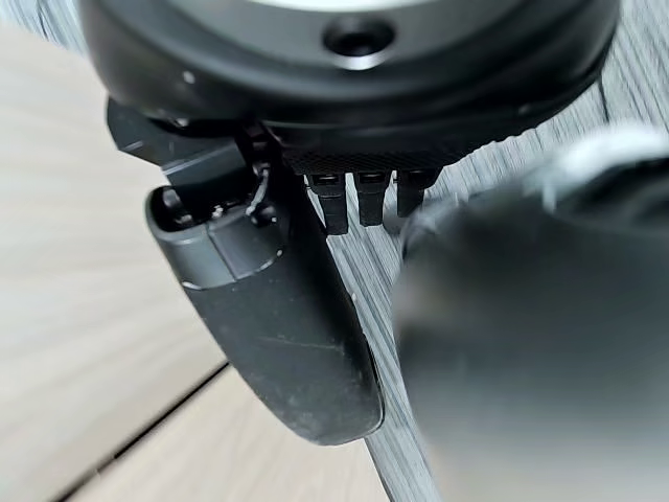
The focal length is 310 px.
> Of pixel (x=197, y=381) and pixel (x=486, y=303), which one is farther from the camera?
Pixel (x=197, y=381).
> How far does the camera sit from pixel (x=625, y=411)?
78 millimetres.
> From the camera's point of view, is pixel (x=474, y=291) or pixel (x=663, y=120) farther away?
Pixel (x=663, y=120).
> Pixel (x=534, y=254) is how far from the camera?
83 millimetres.
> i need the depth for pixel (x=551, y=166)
192 millimetres.
